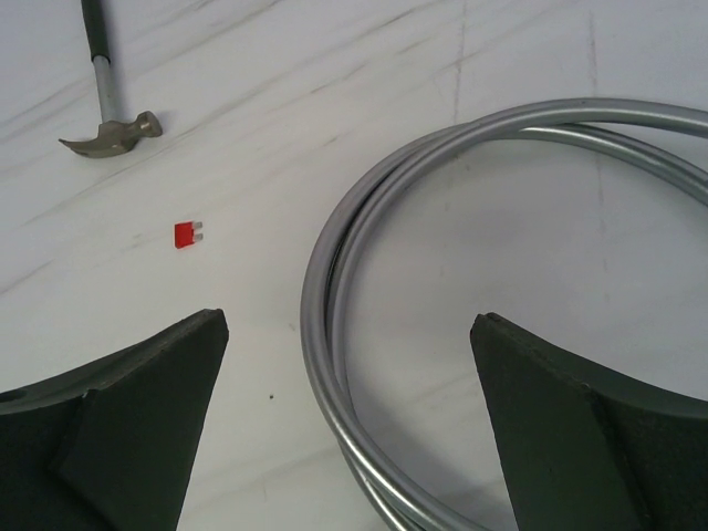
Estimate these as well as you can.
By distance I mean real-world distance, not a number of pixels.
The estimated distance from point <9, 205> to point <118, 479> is 38.0 cm.
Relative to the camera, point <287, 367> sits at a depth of 26.1 cm.
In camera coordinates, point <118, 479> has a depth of 8.2 cm.
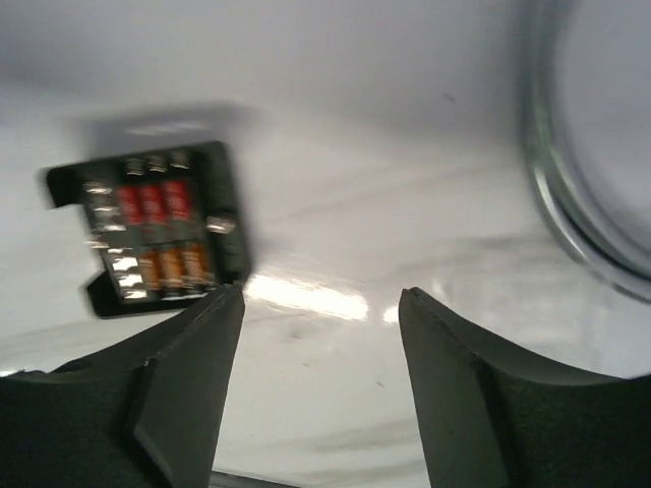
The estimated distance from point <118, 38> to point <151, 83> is 2.6 cm.
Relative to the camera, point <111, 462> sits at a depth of 6.3 cm.
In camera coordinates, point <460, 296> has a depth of 24.4 cm.
